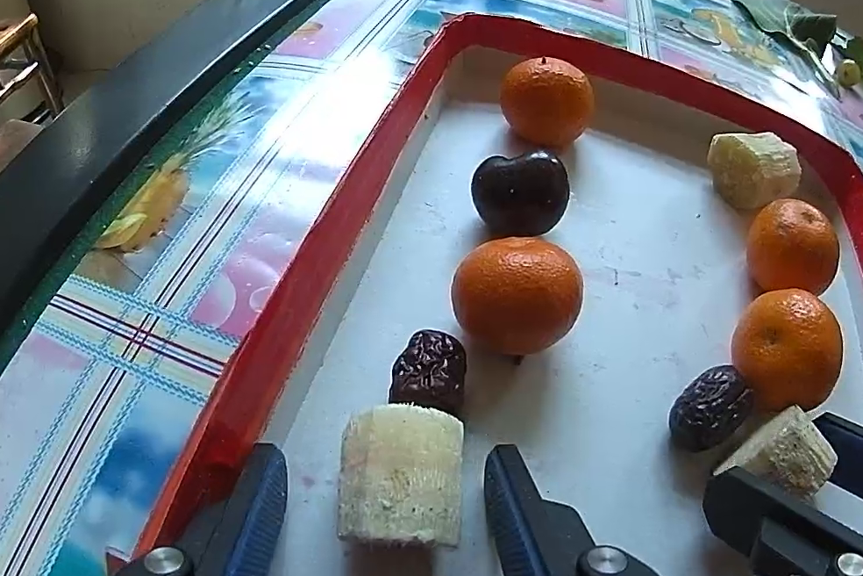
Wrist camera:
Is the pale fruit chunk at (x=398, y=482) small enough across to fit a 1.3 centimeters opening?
nope
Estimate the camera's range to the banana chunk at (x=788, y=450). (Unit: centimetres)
10 centimeters
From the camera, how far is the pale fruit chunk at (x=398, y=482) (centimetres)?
10 centimeters
